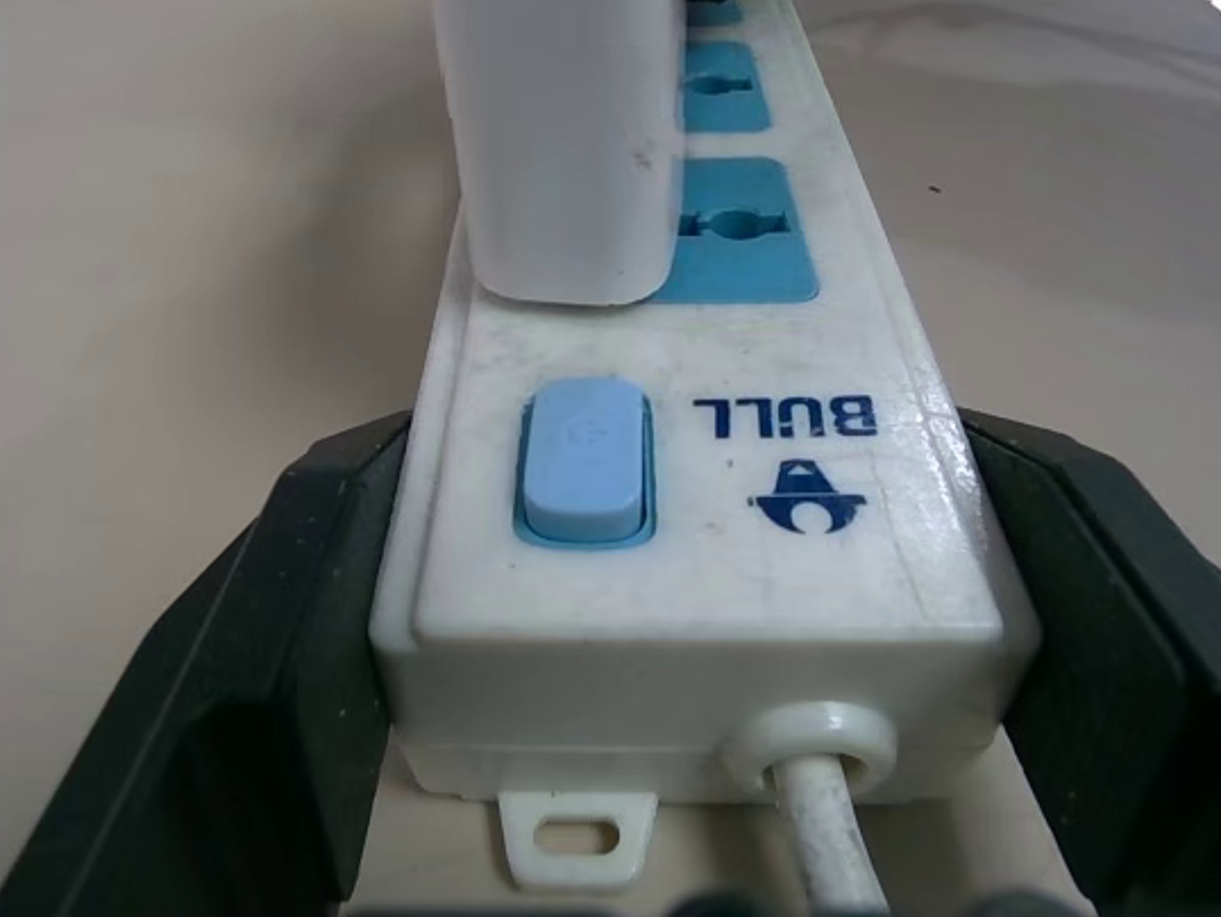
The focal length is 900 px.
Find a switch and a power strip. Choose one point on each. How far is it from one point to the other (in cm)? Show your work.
Switch: at (588, 461), depth ≈ 8.3 cm
Power strip: at (711, 509), depth ≈ 8.2 cm
Gap across the image ≈ 1.2 cm
Depth gap = 8.3 - 8.2 = 0.1 cm
Distance = √(gap across the image² + depth gap²) = √(1.2² + 0.1²) = 1.2 cm
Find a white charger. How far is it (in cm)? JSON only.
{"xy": [554, 53], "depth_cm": 7.6}
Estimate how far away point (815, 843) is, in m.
0.07
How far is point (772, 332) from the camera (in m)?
0.10
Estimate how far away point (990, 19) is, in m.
0.24
